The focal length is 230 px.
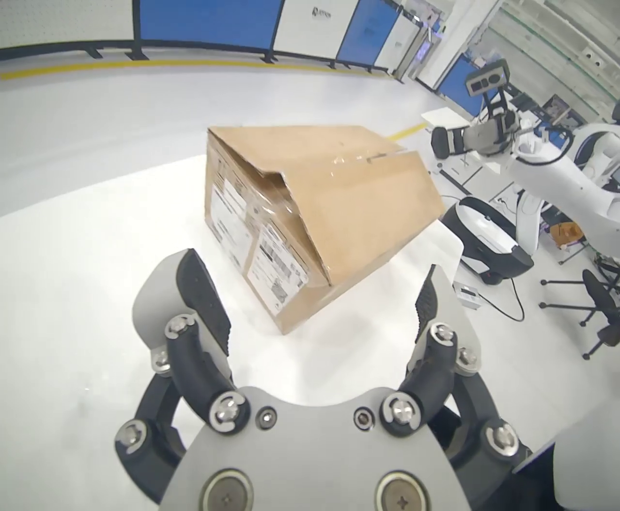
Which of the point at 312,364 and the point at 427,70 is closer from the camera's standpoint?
the point at 312,364

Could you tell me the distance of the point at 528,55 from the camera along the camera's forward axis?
409.8 centimetres

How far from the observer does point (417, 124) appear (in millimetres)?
3576

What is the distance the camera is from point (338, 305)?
0.401 m

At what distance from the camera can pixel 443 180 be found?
2736 millimetres

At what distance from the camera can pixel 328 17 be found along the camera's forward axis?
8.943 ft

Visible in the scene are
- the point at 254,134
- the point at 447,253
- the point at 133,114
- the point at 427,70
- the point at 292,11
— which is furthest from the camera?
the point at 427,70

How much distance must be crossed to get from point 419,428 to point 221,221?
33.9 cm

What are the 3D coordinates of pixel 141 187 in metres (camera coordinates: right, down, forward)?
(-0.295, -0.116, 0.376)

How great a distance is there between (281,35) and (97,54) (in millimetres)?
1893

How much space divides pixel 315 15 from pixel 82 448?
3901 millimetres

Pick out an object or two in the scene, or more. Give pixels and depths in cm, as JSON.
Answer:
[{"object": "box", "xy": [330, 204], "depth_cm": 24.1}]

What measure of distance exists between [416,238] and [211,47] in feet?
9.146

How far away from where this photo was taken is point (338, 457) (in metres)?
0.050

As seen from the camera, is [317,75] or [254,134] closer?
[254,134]

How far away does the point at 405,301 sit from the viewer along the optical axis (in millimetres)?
473

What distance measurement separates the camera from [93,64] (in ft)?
4.831

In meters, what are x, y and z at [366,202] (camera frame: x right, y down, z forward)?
(0.060, -0.063, 0.275)
